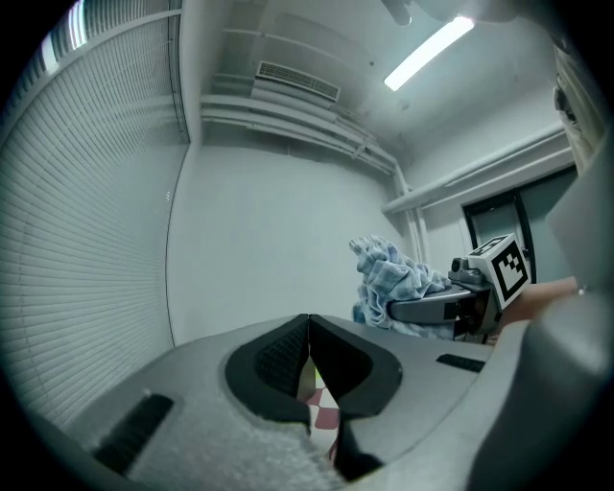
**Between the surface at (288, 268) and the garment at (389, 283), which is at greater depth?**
The surface at (288, 268) is further away.

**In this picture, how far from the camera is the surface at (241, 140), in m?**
The depth is 1.49 m.

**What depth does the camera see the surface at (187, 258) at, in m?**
1.05 m, roughly.

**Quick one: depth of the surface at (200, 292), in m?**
About 1.04 m.

